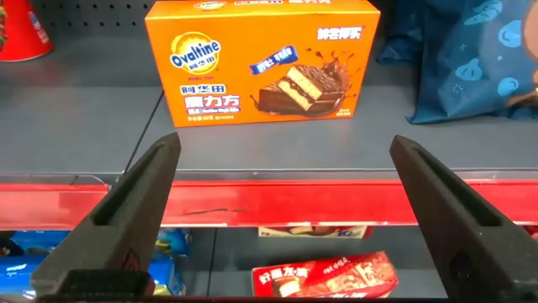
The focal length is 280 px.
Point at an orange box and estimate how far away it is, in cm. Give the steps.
Location: (261, 58)
Edges: (156, 63), (366, 63)
Apparent size = 366 - 156 = 210 px
Actual size ≈ 18.7 cm
Depth = focal length · actual size / apparent size = 280 · 18.7 / 210 = 24.9 cm
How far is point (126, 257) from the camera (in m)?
0.074
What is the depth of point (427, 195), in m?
0.097
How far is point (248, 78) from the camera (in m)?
0.245
